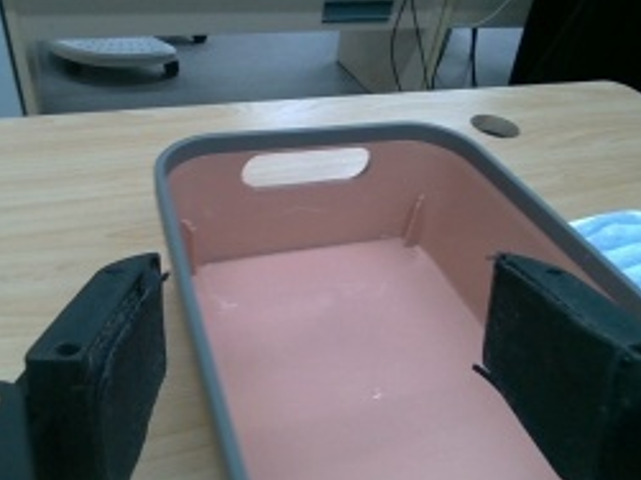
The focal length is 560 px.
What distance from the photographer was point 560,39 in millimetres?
1446

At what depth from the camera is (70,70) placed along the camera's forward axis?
72.37 inches

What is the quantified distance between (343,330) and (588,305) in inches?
9.78

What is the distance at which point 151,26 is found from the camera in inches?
53.96

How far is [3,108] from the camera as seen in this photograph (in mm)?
1287

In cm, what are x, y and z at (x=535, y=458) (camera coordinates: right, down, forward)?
(10.5, 10.8, 27.8)

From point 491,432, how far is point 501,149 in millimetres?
324

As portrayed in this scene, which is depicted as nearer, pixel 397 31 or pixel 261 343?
pixel 261 343

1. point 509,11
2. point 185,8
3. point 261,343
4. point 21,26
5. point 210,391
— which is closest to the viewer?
point 210,391

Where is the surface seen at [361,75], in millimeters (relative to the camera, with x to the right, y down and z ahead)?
(142, -595, 2052)

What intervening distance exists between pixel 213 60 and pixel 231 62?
6.7cm

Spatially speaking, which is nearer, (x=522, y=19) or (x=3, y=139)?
(x=3, y=139)

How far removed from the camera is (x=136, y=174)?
425 mm

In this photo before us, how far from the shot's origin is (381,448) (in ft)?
0.885

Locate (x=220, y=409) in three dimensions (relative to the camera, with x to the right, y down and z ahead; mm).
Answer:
(-32, 54, 173)

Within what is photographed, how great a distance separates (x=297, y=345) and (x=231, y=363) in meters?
0.040

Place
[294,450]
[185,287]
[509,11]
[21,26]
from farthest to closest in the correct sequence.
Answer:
[509,11]
[21,26]
[294,450]
[185,287]

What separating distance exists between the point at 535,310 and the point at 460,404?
22.5cm

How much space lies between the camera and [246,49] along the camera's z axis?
2.169m

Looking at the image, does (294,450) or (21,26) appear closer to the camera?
(294,450)

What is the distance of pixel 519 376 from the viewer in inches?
3.63

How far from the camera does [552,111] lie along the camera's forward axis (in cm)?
62.8

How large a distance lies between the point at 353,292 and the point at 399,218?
0.228 feet
